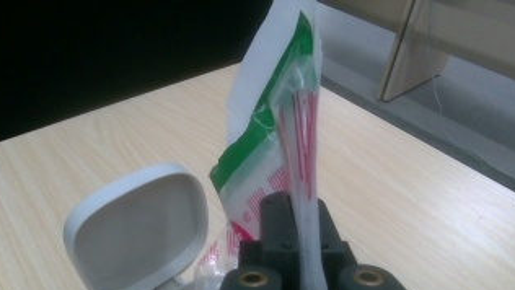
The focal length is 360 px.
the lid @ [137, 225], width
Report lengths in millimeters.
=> About 72 mm, judging by the image.
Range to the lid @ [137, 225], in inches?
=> I'd estimate 7.0 in.
